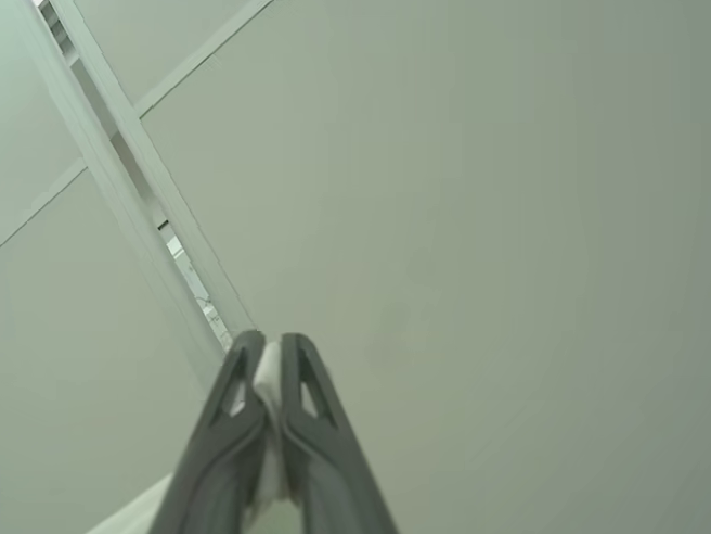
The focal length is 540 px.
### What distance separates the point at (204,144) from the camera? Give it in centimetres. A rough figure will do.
Roughly 57 cm.

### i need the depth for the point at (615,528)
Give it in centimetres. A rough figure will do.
Looks like 46 cm.

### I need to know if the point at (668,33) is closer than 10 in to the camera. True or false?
False.

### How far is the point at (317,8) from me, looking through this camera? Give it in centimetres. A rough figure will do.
I'd say 56 cm.

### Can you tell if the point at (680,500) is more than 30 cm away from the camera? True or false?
True.

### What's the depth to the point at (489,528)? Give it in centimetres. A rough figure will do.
Its depth is about 48 cm.

